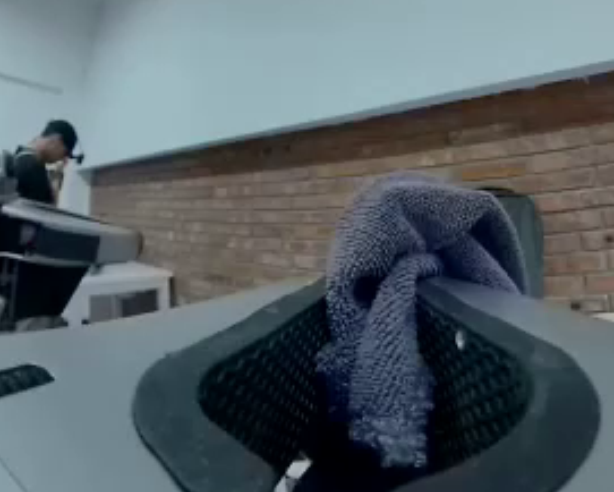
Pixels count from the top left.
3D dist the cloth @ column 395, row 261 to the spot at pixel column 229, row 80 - 153.4 cm
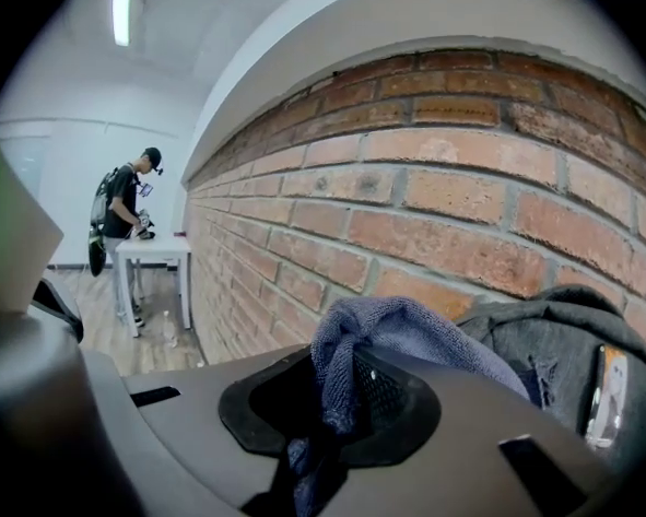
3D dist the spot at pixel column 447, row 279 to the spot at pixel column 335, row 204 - 17.5 cm
